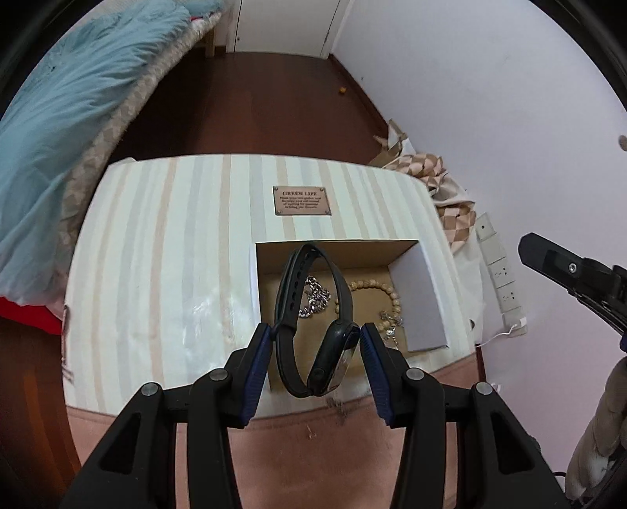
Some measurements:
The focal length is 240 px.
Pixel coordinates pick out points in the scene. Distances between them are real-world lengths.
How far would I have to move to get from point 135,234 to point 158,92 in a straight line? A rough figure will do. approx. 1504 millimeters
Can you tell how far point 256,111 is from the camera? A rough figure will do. approx. 1060 millimeters
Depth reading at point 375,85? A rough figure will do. approx. 1188 millimeters
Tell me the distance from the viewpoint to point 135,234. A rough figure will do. approx. 237 millimeters
